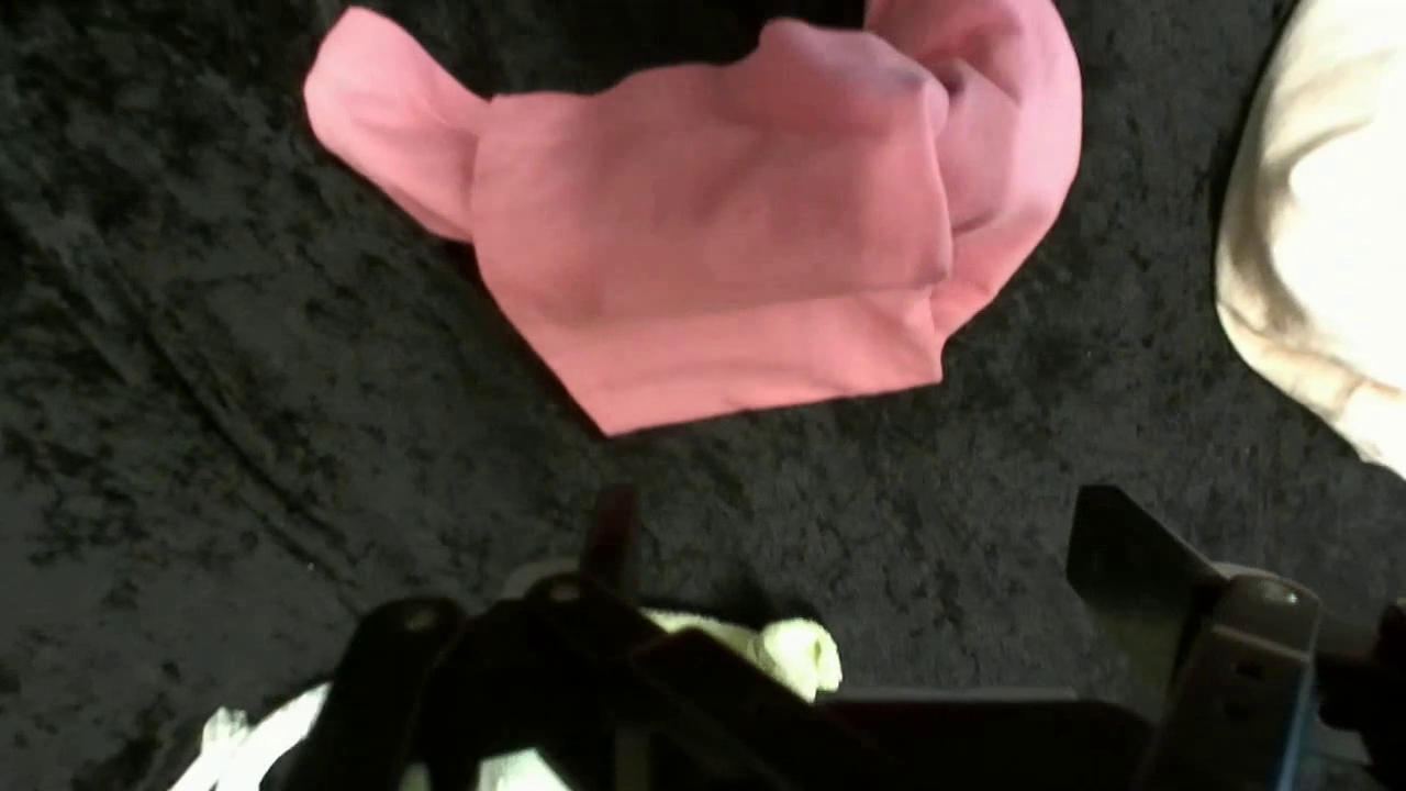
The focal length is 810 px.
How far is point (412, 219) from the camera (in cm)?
27.1
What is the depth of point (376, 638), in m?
0.10
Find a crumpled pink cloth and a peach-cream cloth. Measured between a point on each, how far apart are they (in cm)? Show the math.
Crumpled pink cloth: at (715, 230), depth ≈ 22.0 cm
Peach-cream cloth: at (1341, 221), depth ≈ 29.1 cm
Difference in the image plane ≈ 22.7 cm
Depth difference = 29.1 − 22.0 = 7.1 cm
Straight-line distance = √(difference in the image plane² + depth difference²) = √(22.7² + 7.1²) = 23.8 cm
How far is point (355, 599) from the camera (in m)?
0.30
